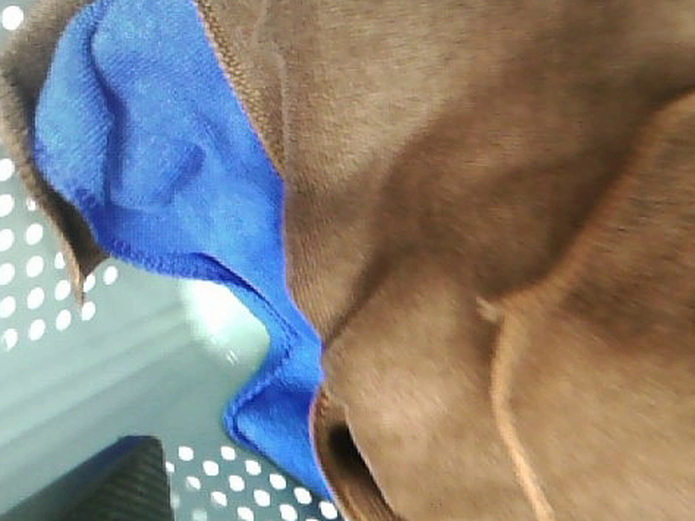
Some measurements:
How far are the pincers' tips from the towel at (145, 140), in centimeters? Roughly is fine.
15
